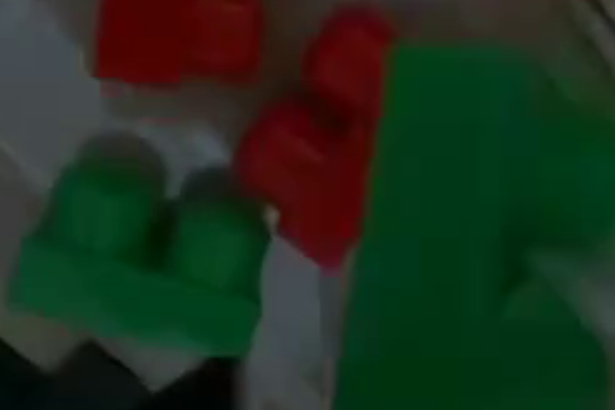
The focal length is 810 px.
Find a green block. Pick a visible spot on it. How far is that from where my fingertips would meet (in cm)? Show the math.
Where the fingertips would meet: at (459, 389), depth ≈ 10.9 cm
Green block: at (138, 268), depth ≈ 20.0 cm
Forward = object depth - fingertip depth = 20.0 - 10.9 = 9.1 cm
Right of the fingertips ≈ -7.0 cm
Down from the fingertips ≈ -1.4 cm
Distance = sqrt(forward^2 + right^2 + down^2) = sqrt(9.1^2 + (-7.0)^2 + (-1.4)^2) = 11.6 cm
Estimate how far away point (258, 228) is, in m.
0.206
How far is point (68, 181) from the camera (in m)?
0.198
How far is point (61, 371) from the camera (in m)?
0.254
